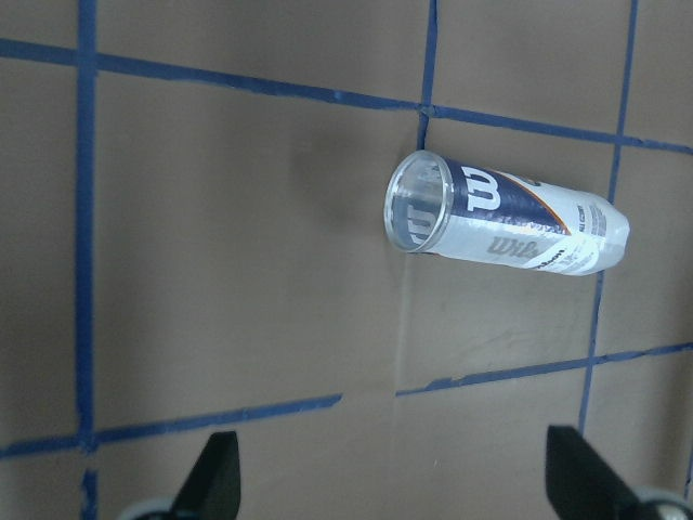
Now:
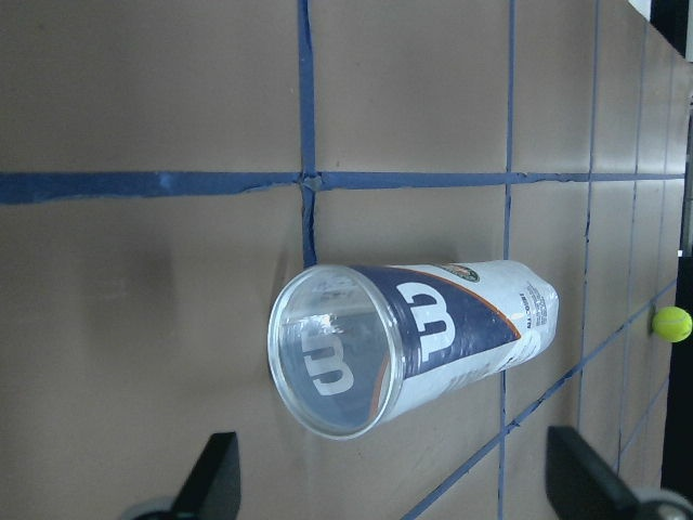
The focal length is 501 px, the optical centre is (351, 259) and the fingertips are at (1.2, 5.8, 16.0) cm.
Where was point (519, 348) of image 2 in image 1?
[570, 244]
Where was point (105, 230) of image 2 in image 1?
[305, 115]
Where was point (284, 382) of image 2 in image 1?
[390, 220]
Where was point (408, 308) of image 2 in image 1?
[464, 178]
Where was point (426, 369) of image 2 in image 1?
[469, 216]
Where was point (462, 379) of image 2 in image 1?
[507, 246]
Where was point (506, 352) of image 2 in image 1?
[554, 241]
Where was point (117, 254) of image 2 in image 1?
[309, 129]
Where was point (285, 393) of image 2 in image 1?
[389, 227]
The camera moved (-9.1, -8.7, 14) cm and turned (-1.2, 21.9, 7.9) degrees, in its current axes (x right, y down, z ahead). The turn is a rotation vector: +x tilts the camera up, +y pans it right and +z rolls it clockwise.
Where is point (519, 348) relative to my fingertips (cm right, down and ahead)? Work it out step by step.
Match in image 1: (570, 244)
Lens distortion: small
With the camera's turn undone = (570, 244) rotated by (1.2, -21.9, -7.9) degrees = (362, 220)
Shift in x = 362 - 519 = -157 px
Pixels from centre = 362 - 351 = 11 px
Depth = (focal length · move right - pixels from centre · move ahead) / shift = (501 · (-9.1) - 11 · 14) / (-157) = (-4559.1 - 154) / (-157) = -4713.1 / (-157) = 30.0 cm
Right of the camera = (x - centre x) · depth / focal length = (519 - 351) · 30.0 / 501 = 10.1 cm
Down from the camera = (y - centre y) · depth / focal length = (348 - 259) · 30.0 / 501 = 5.3 cm
Offset = (right, down, depth) - fingertips = (10.1, 5.3, 30.0) - (1.2, 5.8, 16.0) = (8.9, -0.5, 14.0) cm
Is that point where the fingertips would close? no
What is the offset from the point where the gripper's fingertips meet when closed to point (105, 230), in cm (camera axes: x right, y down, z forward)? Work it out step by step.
Match in image 1: (305, 115)
Lens distortion: small
With the camera's turn undone = (305, 115) rotated by (1.2, -21.9, -7.9) degrees = (69, 107)
Shift in y = 107 - 230 = -123 px
Pixels from centre = 107 - 259 = -152 px
Depth = (focal length · move down - pixels from centre · move ahead) / shift = (501 · (-8.7) - (-152) · 14) / (-123) = (-4358.7 - (-2128)) / (-123) = -2230.7 / (-123) = 18.1 cm
Right of the camera = (x - centre x) · depth / focal length = (105 - 351) · 18.1 / 501 = -8.9 cm
Down from the camera = (y - centre y) · depth / focal length = (230 - 259) · 18.1 / 501 = -1.0 cm
Offset = (right, down, depth) - fingertips = (-8.9, -1.0, 18.1) - (1.2, 5.8, 16.0) = (-10.1, -6.8, 2.1) cm
Is that point where the fingertips would close? no
